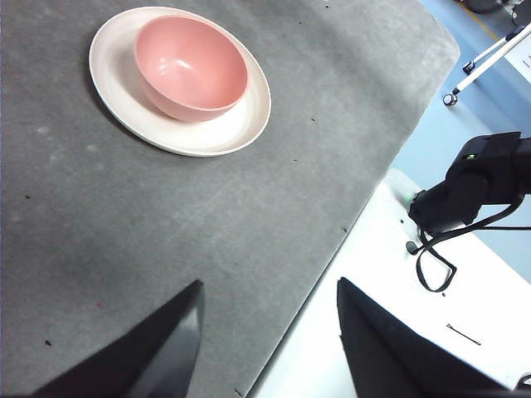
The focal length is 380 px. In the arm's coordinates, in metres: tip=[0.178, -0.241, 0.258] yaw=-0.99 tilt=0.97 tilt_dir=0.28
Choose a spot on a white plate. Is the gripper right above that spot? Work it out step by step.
White plate: at (226, 134)
Where the gripper would land: (161, 376)
Error right in the image ~ 0.034 m
Error up in the image ~ 0.258 m
Image right, in the arm's axes = (cos(yaw), sin(yaw)) = (cos(-0.99), sin(-0.99)) = (0.549, -0.836)
Image up, in the arm's axes = (-sin(yaw), cos(yaw)) = (0.836, 0.549)
Move = error right * image right + error up * image up = 0.034 * (0.549, -0.836) + 0.258 * (0.836, 0.549) = (0.234, 0.113) m
Goal = tip + move = (0.178, -0.241) + (0.234, 0.113) = (0.412, -0.128) m
Distance to move = sqrt(0.234**2 + 0.113**2) = 0.260 m
Lined up (within 0.02 m)? 0.260 >= 0.02, so no
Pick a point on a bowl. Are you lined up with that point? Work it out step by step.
Bowl: at (192, 68)
Where the gripper would land: (161, 376)
Error right in the image ~ -0.015 m (measured in the arm's xy plane; from this camera angle, the point appears right of the landing spot)
Error up in the image ~ 0.332 m
Image right, in the arm's axes = (cos(yaw), sin(yaw)) = (cos(-0.99), sin(-0.99)) = (0.549, -0.836)
Image up, in the arm's axes = (-sin(yaw), cos(yaw)) = (0.836, 0.549)
Move = error right * image right + error up * image up = -0.015 * (0.549, -0.836) + 0.332 * (0.836, 0.549) = (0.269, 0.195) m
Goal = tip + move = (0.178, -0.241) + (0.269, 0.195) = (0.447, -0.046) m
Distance to move = sqrt(0.269**2 + 0.195**2) = 0.332 m
Lined up (within 0.02 m)? 0.332 >= 0.02, so no
